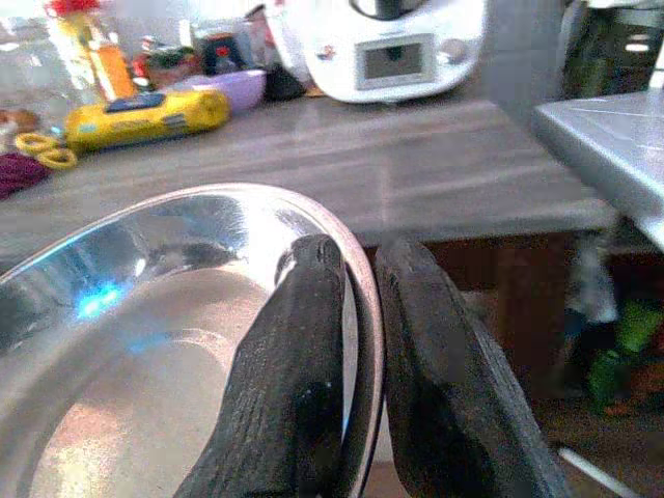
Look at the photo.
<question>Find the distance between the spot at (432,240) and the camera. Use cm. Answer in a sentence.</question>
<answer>The spot at (432,240) lies at roughly 31.6cm from the camera.</answer>
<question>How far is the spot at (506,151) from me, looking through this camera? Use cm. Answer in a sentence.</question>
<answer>Relative to the camera, the spot at (506,151) sits at a depth of 40.8cm.</answer>
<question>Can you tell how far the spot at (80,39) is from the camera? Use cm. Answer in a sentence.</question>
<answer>The distance from the camera to the spot at (80,39) is 87.1cm.</answer>
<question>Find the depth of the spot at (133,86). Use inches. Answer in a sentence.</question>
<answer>The spot at (133,86) appears at a camera distance of 31.9in.</answer>
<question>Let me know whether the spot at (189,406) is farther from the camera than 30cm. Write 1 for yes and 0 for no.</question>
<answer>0</answer>
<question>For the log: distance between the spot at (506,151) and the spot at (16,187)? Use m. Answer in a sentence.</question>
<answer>The spot at (506,151) and the spot at (16,187) sit about 0.611m from each other.</answer>
